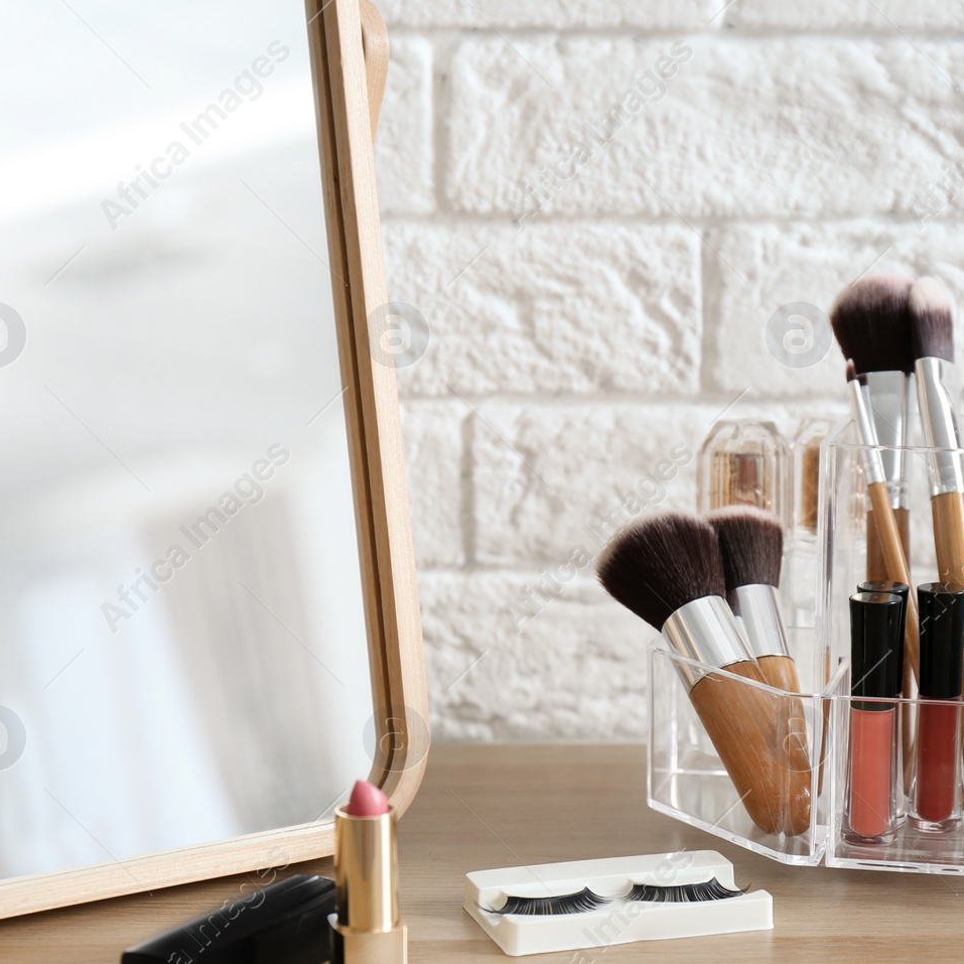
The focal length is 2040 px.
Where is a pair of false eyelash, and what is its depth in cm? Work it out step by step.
Location: (597, 900)
Opposite edges: (488, 910), (742, 889)
Size in the image = sqrt((742 - 488)^2 + (910 - 889)^2) = 255 px
Physical size: about 9.2 cm
Distance from the camera = focal length * physical size / size in the image = 2040 * 9.2 / 255 = 73.6 cm
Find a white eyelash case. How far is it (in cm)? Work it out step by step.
Location: (613, 903)
Opposite edges: (465, 910), (772, 897)
Size in the image = sqrt((772 - 465)^2 + (910 - 897)^2) = 307 px
Physical size: about 11.0 cm
Distance from the camera = focal length * physical size / size in the image = 2040 * 11.0 / 307 = 73.1 cm
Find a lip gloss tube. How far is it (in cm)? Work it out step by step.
Location: (872, 714)
Opposite edges: (869, 843), (879, 585)
Size in the image = sqrt((879 - 869)^2 + (843 - 585)^2) = 258 px
Physical size: about 9.6 cm
Distance from the camera = focal length * physical size / size in the image = 2040 * 9.6 / 258 = 75.9 cm
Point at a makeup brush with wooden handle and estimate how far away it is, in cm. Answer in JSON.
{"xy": [952, 500], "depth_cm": 77.5}
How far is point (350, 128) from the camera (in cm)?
83.2
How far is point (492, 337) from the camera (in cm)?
97.7
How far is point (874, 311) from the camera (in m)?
0.798
